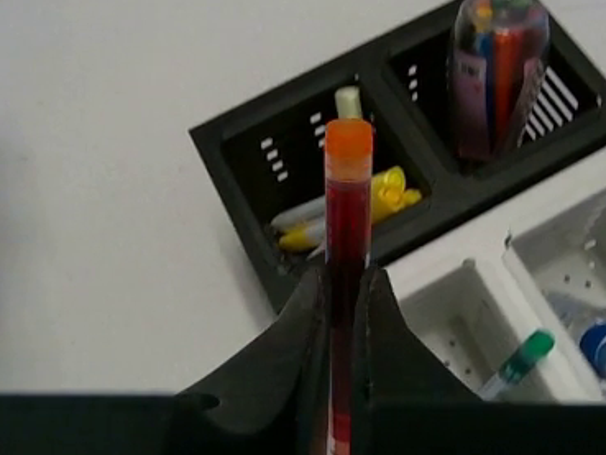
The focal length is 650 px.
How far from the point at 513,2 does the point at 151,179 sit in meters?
0.279

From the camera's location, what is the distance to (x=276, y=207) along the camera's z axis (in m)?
0.399

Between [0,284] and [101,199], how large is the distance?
0.282ft

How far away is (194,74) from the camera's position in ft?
1.632

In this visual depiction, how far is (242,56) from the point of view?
0.496 meters

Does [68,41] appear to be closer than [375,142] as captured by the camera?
No

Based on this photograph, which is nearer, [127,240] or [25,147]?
[127,240]

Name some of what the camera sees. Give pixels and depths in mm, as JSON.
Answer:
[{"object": "slatted black organizer", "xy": [344, 61], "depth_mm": 322}]

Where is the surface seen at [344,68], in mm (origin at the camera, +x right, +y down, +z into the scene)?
(21, -80, 321)

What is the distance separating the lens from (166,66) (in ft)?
1.657

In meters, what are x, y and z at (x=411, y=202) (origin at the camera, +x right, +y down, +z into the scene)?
(0.051, -0.011, 0.297)

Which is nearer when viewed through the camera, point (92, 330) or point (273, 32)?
point (92, 330)

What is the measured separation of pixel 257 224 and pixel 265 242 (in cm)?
1.0

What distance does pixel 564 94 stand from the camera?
315 mm

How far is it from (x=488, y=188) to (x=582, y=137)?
0.166ft

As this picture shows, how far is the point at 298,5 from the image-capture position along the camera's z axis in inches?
19.86

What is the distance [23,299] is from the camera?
1.485 ft

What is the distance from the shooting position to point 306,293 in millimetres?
127
